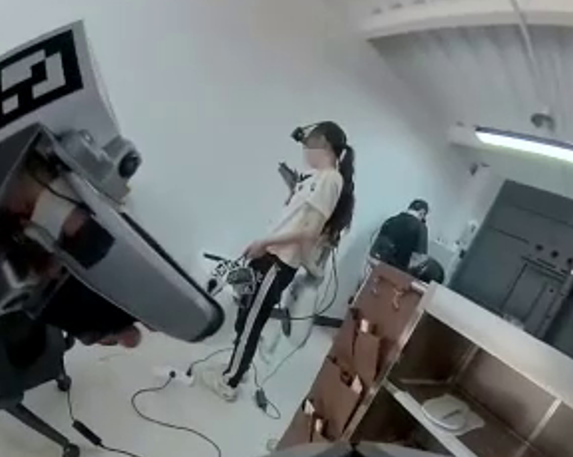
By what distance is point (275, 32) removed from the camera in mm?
2346

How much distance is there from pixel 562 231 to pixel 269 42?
7.915 ft

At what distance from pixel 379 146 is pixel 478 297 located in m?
2.276

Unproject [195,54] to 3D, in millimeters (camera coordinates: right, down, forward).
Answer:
(-687, -1266, 2154)

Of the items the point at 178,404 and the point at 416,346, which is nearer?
the point at 416,346

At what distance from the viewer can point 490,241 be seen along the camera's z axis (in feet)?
3.851

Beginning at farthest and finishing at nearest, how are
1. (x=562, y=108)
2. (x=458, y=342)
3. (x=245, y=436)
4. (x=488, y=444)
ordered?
1. (x=562, y=108)
2. (x=245, y=436)
3. (x=458, y=342)
4. (x=488, y=444)

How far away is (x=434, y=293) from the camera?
0.677m

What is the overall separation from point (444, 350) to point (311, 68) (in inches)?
98.56

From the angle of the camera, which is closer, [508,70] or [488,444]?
[488,444]

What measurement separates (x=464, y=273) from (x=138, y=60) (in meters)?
2.437

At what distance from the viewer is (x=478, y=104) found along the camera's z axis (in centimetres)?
278.3

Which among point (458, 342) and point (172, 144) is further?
point (172, 144)

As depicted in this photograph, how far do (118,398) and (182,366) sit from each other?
463 mm

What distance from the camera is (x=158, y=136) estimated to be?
2177 mm

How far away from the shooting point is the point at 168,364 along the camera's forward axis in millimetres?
1624

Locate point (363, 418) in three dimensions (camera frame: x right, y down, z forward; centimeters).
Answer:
(20.6, 55.5, 74.6)

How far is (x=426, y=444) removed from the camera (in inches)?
34.08

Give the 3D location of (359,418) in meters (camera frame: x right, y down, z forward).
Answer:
(0.193, 0.551, 0.743)

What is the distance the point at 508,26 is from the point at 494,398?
247.6cm

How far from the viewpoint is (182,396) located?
55.75 inches

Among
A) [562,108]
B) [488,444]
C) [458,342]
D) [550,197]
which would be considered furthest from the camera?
[562,108]

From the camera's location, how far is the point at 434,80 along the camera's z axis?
2.928 m
